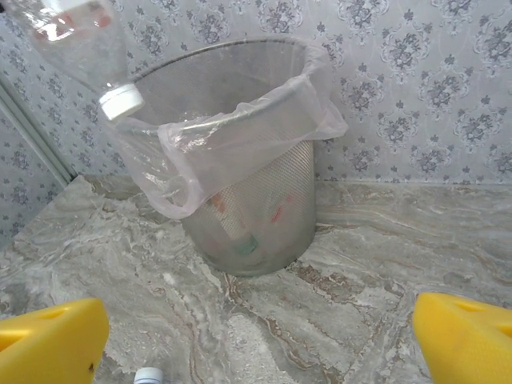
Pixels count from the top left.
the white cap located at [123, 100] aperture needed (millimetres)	22
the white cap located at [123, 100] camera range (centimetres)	24.9
